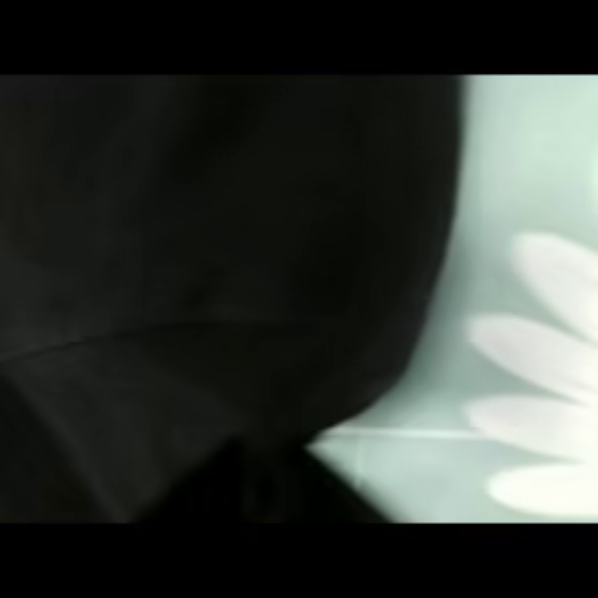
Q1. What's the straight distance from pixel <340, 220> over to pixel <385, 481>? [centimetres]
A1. Roughly 8.2 centimeters.

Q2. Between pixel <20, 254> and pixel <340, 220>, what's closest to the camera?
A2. Pixel <340, 220> is closer.

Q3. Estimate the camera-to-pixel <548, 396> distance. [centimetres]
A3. The depth is 14.1 centimeters.

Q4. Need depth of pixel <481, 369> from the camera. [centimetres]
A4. It's 14.6 centimeters away.

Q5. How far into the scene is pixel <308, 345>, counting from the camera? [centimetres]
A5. I'd estimate 16.5 centimeters.

